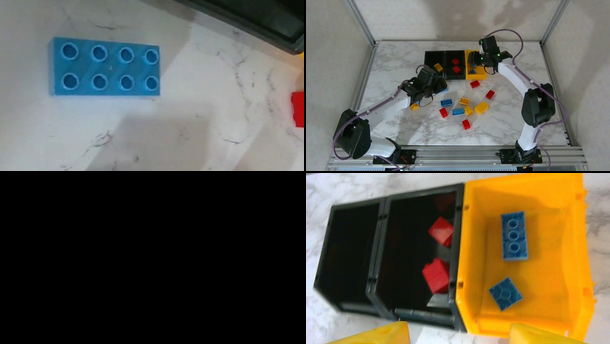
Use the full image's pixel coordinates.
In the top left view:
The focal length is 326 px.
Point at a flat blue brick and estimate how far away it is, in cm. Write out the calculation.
Location: (106, 67)
Edge pixels: (53, 66), (159, 67)
Size in the image = sqrt((159 - 53)^2 + (67 - 66)^2) = 106 px
Actual size: about 6.3 cm
Depth = focal length * actual size / size in the image = 326 * 6.3 / 106 = 19.4 cm
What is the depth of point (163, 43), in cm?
22.6
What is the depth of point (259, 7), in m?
0.22
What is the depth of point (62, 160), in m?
0.20
